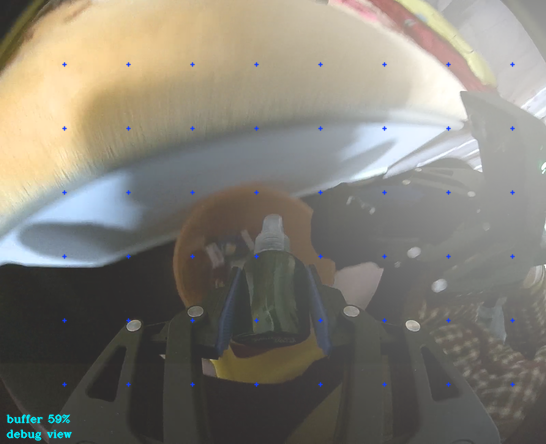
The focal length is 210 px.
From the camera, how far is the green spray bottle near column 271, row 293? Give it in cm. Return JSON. {"estimate_cm": 9.0}
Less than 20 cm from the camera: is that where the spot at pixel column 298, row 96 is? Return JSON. {"estimate": true}
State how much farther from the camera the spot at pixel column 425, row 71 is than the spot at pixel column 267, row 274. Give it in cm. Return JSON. {"estimate_cm": 3.7}
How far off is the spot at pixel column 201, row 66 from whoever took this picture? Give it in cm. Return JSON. {"estimate_cm": 7.4}
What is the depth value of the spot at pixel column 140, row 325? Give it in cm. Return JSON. {"estimate_cm": 6.2}
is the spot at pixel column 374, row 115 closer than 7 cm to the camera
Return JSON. {"estimate": false}
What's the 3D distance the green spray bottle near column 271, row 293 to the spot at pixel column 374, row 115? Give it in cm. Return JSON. {"estimate_cm": 18.0}
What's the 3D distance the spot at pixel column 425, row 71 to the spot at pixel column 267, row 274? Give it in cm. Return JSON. {"estimate_cm": 24.8}
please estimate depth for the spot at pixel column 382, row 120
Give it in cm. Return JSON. {"estimate_cm": 18.3}
